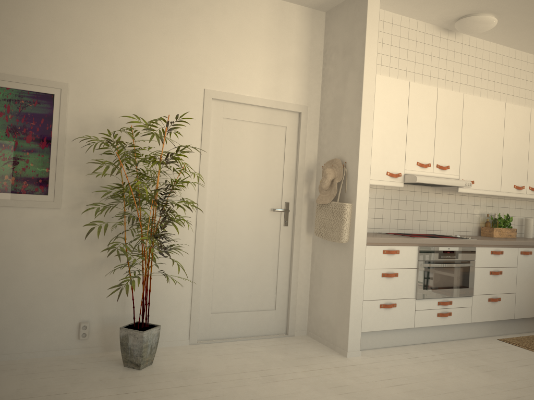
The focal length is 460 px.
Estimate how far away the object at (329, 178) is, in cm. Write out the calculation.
Edges: (335, 158), (327, 203)
Actual size: about 38.0 cm
Size in the image = sqrt((335 - 327)^2 + (203 - 158)^2) = 46 px
Distance = focal length * actual size / size in the image = 460 * 38.0 / 46 = 380.0 cm
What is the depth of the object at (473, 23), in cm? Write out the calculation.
Edges: (454, 25), (497, 21)
Actual size: about 38.8 cm
Size in the image = sqrt((497 - 454)^2 + (25 - 21)^2) = 43 px
Distance = focal length * actual size / size in the image = 460 * 38.8 / 43 = 415.1 cm
